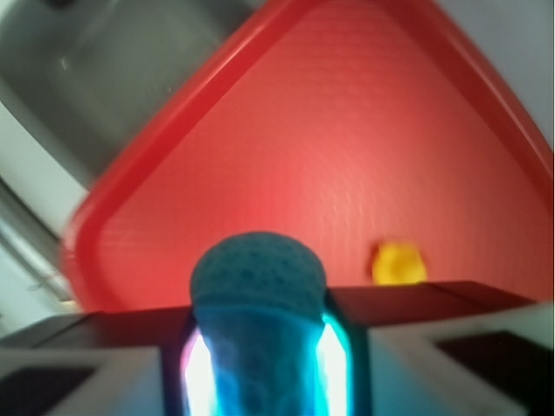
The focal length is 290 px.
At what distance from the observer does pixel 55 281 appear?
0.650ft

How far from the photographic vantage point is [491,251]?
0.583 feet

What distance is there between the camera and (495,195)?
17.2 cm

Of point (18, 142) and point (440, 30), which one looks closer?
point (440, 30)

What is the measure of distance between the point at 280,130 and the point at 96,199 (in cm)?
12.4

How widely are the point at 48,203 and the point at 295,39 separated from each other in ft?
0.663

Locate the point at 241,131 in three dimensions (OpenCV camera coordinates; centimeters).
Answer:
(-1.4, -4.9, 17.4)

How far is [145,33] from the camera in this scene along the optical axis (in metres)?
0.186

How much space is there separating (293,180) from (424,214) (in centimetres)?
8.5

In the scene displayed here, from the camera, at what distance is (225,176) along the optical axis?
17.9 centimetres

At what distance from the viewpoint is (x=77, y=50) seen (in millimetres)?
192

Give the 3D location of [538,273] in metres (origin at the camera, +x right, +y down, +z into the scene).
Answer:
(0.191, 0.042, 0.178)

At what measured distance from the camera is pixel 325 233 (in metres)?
0.182

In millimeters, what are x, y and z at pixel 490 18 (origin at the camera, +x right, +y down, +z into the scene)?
(121, -104, 134)

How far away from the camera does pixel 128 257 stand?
0.629 ft

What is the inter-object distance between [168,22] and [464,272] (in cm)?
25.7

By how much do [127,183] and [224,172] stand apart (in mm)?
62

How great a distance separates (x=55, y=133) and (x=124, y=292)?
12.1 cm

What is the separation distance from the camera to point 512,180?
16.9cm
